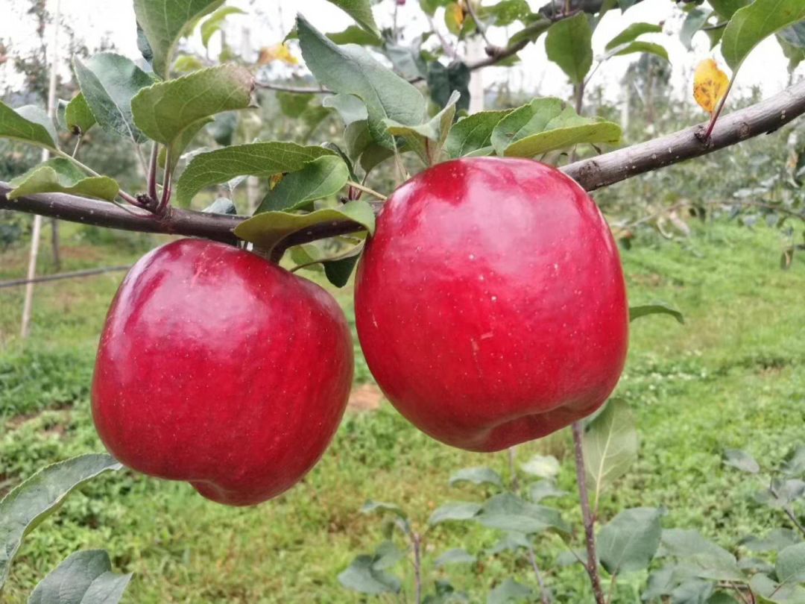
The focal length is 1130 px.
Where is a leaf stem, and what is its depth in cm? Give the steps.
Pixel: (718, 109)
Edge pixels: (704, 141), (736, 70)
Size in the image = sqrt((736 - 704)^2 + (141 - 70)^2) = 78 px
Physical size ≈ 2.8 cm
Distance = focal length * physical size / size in the image = 1130 * 2.8 / 78 = 40.6 cm
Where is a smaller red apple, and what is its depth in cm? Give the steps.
Pixel: (220, 372)
Edge pixels: (118, 294), (323, 450)
Size in the image = sqrt((323 - 118)^2 + (450 - 294)^2) = 258 px
Physical size ≈ 8.7 cm
Distance = focal length * physical size / size in the image = 1130 * 8.7 / 258 = 38.1 cm
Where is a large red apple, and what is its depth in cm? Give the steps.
Pixel: (493, 303)
Edge pixels: (473, 160), (510, 445)
Size in the image = sqrt((510 - 473)^2 + (445 - 160)^2) = 287 px
Physical size ≈ 9.1 cm
Distance = focal length * physical size / size in the image = 1130 * 9.1 / 287 = 35.8 cm
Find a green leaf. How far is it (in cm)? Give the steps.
Pixel: (243, 165)
Edge pixels: (177, 181), (332, 151)
Size in the image = sqrt((332 - 177)^2 + (181 - 151)^2) = 158 px
Physical size ≈ 5.2 cm
Distance = focal length * physical size / size in the image = 1130 * 5.2 / 158 = 37.2 cm
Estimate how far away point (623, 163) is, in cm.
40.5
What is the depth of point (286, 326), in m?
0.385
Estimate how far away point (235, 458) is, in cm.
38.7
